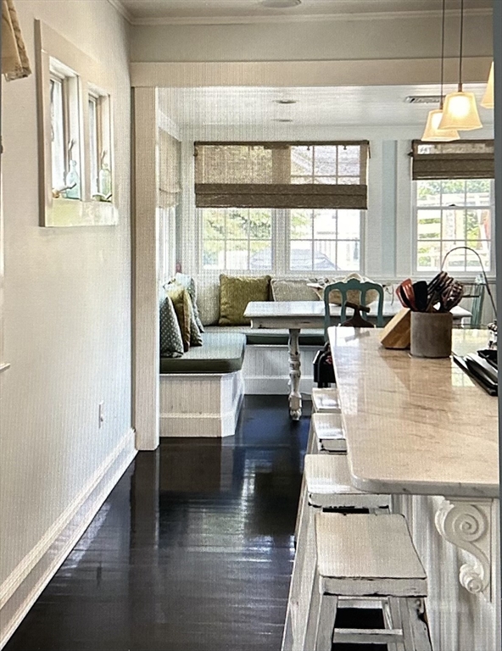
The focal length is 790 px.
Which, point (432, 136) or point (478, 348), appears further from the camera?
point (432, 136)

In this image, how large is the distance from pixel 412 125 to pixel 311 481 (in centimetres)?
565

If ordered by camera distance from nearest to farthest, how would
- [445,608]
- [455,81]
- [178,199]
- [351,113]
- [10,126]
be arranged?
[445,608]
[10,126]
[455,81]
[178,199]
[351,113]

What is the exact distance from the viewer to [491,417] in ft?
5.60

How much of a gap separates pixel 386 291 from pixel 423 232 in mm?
1084

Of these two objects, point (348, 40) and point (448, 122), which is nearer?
point (448, 122)

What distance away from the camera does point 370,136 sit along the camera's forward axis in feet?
23.6

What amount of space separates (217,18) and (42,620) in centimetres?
311

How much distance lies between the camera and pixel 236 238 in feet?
20.0

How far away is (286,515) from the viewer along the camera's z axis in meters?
3.55

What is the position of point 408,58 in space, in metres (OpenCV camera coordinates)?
(0.83, -1.42, 4.19)

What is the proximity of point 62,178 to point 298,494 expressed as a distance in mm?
1885

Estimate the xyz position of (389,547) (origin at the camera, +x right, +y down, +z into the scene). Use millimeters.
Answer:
(298, 477, 1701)

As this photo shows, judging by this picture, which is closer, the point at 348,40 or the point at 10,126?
the point at 10,126

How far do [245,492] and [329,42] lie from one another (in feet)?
7.83

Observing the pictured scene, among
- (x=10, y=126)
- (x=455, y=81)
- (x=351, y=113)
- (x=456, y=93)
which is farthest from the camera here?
(x=351, y=113)

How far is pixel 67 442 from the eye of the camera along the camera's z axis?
314 cm

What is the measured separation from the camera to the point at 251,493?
3869 mm

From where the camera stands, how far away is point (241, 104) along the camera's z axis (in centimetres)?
473

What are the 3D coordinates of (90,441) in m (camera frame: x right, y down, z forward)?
(-0.72, 0.52, 3.53)

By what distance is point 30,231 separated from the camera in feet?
8.59

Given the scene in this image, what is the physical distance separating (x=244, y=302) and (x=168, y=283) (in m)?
1.35

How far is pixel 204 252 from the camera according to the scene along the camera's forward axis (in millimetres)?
5695
